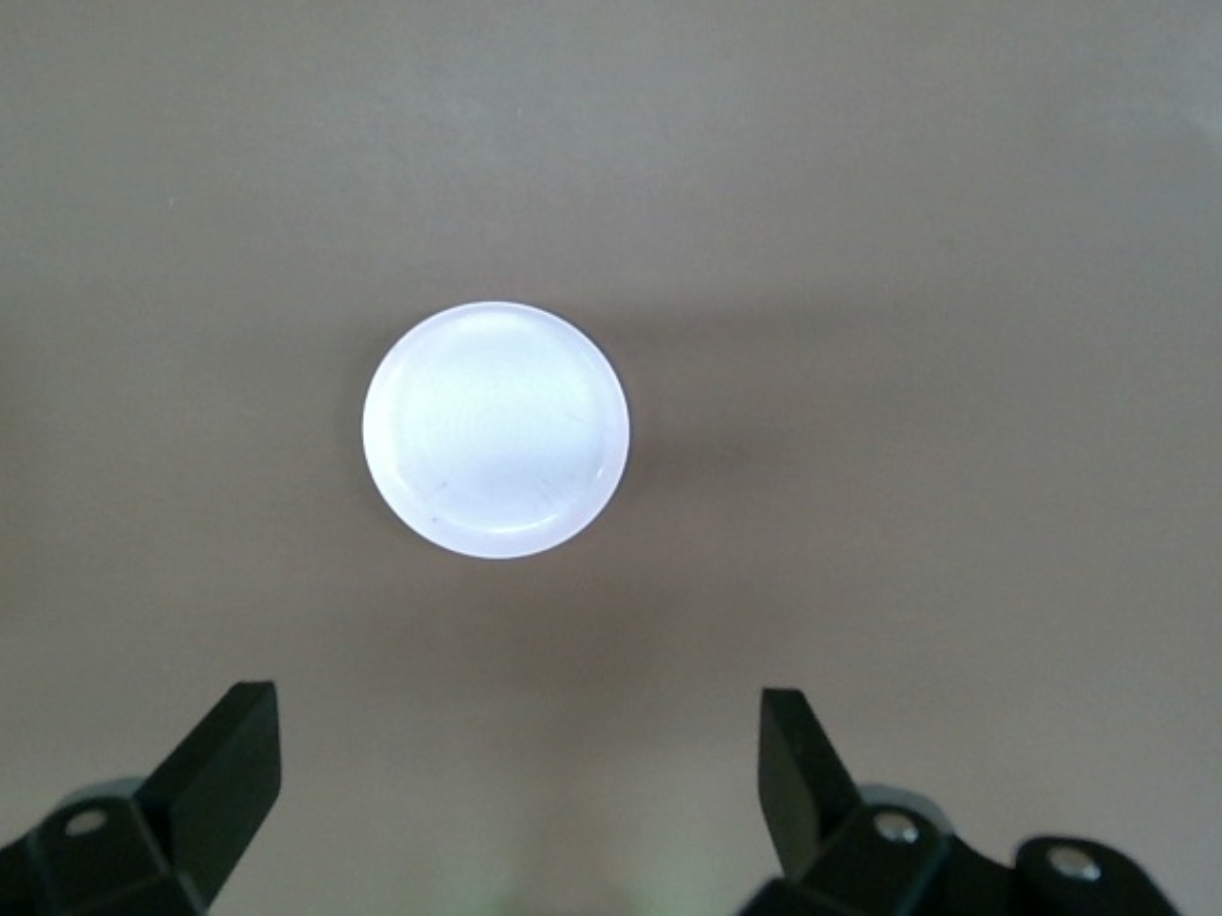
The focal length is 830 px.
For my lab report, what is the width of the white plate at pixel (498,430) (centimeters)?
=> 18.6
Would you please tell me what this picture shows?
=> A round white object that looks like a lid or small plate lies on a plain surface, with two black gripper fingers at the bottom of the view.
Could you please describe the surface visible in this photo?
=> It is a plain, smooth, greyish-brown surface with soft shadows on it.
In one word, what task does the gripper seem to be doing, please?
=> Grasping
